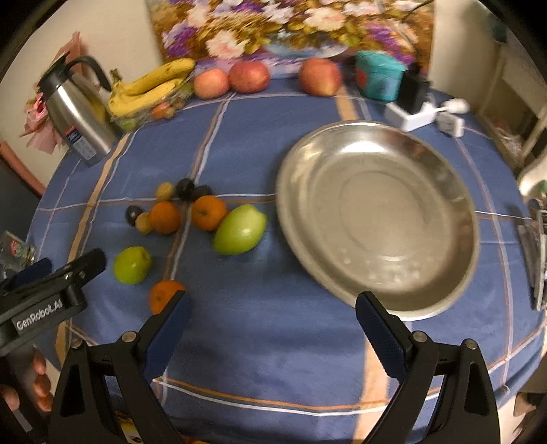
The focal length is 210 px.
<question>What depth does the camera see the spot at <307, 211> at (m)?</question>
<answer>0.199 m</answer>
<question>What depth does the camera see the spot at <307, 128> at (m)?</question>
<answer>0.255 m</answer>
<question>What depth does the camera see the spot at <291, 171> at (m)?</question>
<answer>0.192 m</answer>
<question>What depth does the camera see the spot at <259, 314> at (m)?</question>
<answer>0.169 m</answer>
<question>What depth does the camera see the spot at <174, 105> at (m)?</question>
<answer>0.307 m</answer>
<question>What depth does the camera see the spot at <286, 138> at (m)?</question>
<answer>0.251 m</answer>
